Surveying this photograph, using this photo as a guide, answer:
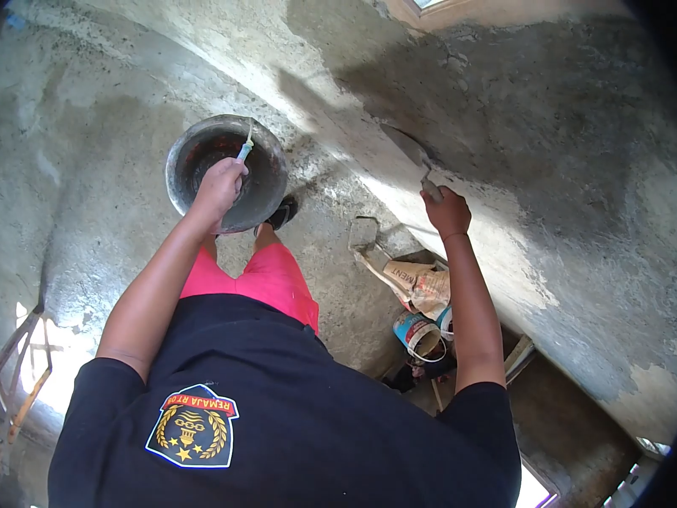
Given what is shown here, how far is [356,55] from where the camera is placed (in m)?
0.37

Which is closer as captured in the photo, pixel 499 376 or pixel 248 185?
pixel 499 376

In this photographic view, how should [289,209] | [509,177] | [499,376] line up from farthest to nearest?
[289,209] → [509,177] → [499,376]

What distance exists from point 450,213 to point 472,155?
0.13m

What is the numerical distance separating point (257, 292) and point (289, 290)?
99 mm

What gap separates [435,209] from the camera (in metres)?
0.52

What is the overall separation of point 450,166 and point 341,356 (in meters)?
1.60

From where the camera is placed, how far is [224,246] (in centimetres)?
120.4

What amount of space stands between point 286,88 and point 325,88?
0.682 ft

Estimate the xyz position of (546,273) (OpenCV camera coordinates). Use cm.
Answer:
(59.8, 5.2, 56.6)

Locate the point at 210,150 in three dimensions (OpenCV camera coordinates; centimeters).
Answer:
(-34.7, -28.9, 61.5)

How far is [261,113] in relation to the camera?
985mm

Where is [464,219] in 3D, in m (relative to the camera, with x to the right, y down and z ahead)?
(0.258, -0.070, 0.486)

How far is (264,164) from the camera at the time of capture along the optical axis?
65.5 centimetres

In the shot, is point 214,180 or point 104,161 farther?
point 104,161

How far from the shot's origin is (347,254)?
4.975 feet

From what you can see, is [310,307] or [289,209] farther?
[289,209]

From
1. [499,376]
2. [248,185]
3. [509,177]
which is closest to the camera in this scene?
[499,376]

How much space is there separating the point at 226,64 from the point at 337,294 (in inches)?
54.16

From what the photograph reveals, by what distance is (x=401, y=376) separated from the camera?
202.6 centimetres

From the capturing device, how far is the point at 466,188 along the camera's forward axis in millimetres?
577

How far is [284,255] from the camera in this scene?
79.8 centimetres

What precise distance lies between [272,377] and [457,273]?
356mm
